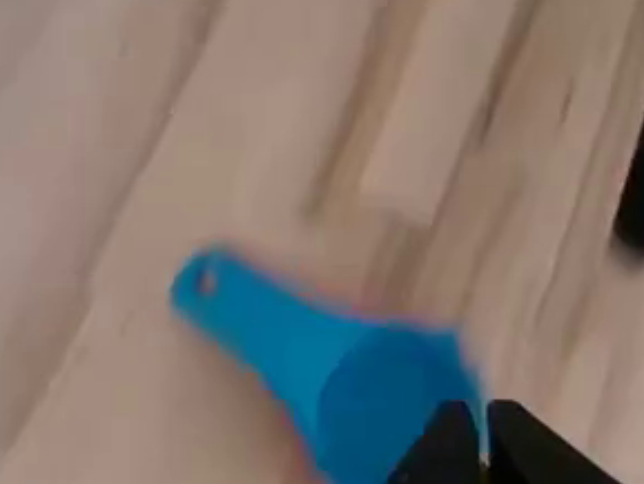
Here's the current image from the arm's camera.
Taking depth into account, what's the distance between the surface at (x=203, y=197) and the surface at (x=529, y=3)?
Around 0.207 meters
Say the depth of the surface at (x=125, y=16).
Around 0.353 meters
How far into the scene is the surface at (x=529, y=3), counting from the camera?
Around 0.396 meters
how far away is the surface at (x=203, y=197) from the camera in this shot
Around 0.342 meters
Note to self: check how much farther the surface at (x=453, y=50) is from the camera than the surface at (x=248, y=355).
Around 0.080 meters
Guess how far the surface at (x=141, y=233) is from the lens.
Around 0.334 meters
